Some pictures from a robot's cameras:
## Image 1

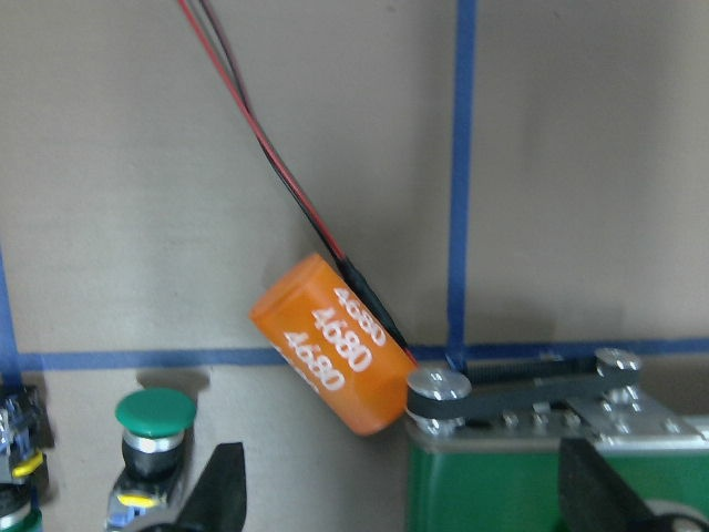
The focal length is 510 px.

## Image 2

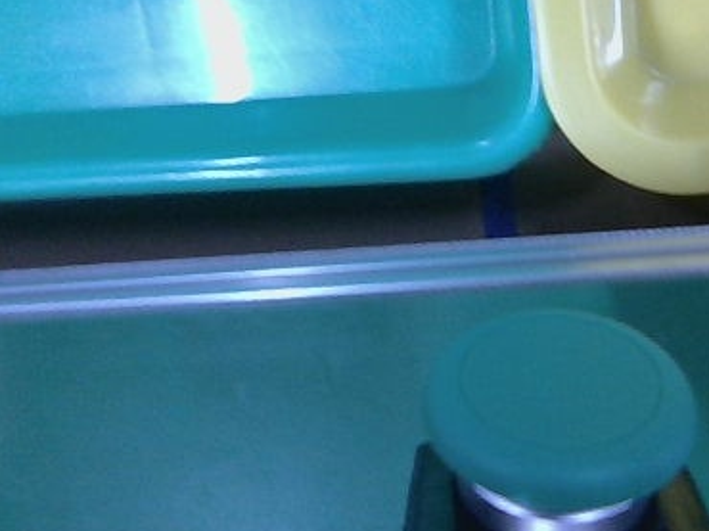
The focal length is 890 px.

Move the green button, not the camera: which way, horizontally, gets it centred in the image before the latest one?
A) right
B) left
A
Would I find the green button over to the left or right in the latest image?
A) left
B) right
B
